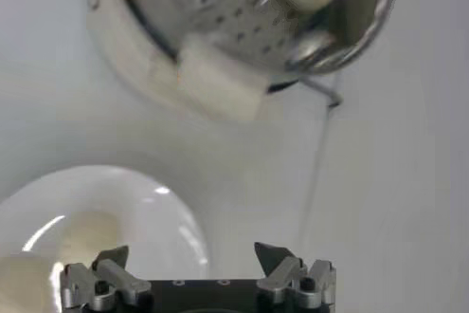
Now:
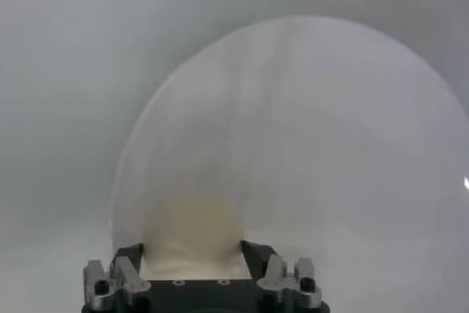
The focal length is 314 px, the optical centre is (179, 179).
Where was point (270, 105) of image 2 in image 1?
[88, 211]
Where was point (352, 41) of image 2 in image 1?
[143, 185]
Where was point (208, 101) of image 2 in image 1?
[47, 202]
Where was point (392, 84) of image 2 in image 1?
[164, 213]
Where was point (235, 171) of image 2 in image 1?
[56, 247]
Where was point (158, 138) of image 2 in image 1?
[7, 219]
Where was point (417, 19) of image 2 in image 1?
[189, 177]
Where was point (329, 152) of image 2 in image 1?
[120, 245]
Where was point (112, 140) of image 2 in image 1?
out of view
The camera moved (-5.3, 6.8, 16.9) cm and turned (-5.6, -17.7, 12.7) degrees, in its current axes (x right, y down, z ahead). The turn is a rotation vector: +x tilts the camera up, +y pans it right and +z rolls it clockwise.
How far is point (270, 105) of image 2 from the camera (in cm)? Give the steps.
Match in image 1: (88, 211)
Lens distortion: small
Corrected for the turn = (88, 211) rotated by (5.6, 17.7, -12.7) degrees = (192, 187)
Parallax in y = 187 - 105 = 82 px
Pixels from centre = 187 - 179 = 8 px
Depth = (focal length · move down - pixels from centre · move ahead) / parallax = (314 · 6.8 - 8 · 16.9) / 82 = (2135.2 - 135.2) / 82 = 2000 / 82 = 24.4 cm
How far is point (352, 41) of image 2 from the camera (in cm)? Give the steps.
Match in image 1: (143, 185)
Lens distortion: small
Corrected for the turn = (143, 185) rotated by (5.6, 17.7, -12.7) degrees = (239, 151)
Parallax in x = 239 - 352 = -113 px
Pixels from centre = 239 - 179 = 60 px
Depth = (focal length · move right - pixels from centre · move ahead) / parallax = (314 · (-5.3) - 60 · 16.9) / (-113) = (-1664.2 - 1014) / (-113) = -2678.2 / (-113) = 23.7 cm
